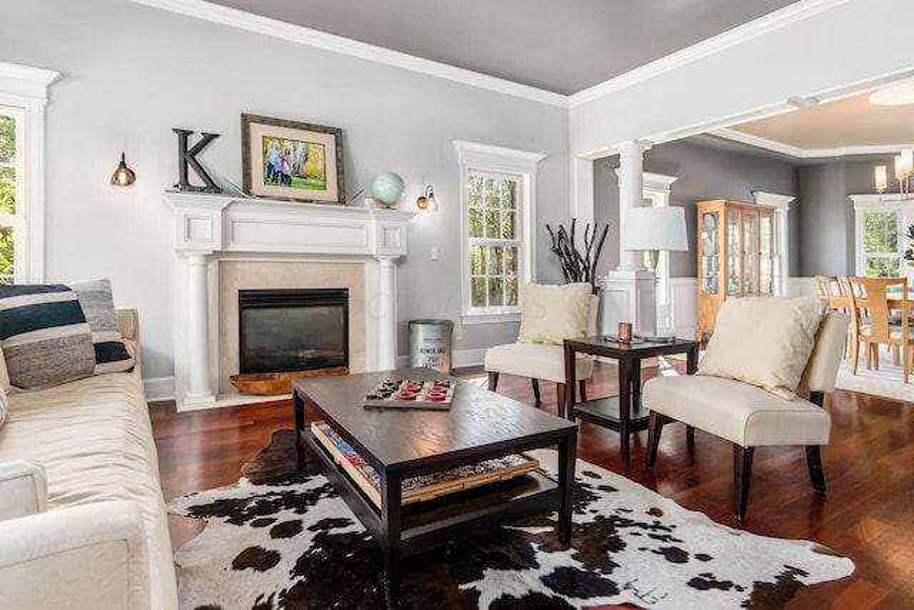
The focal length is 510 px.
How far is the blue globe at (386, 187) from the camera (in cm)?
432.4
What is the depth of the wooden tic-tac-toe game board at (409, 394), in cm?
195.6
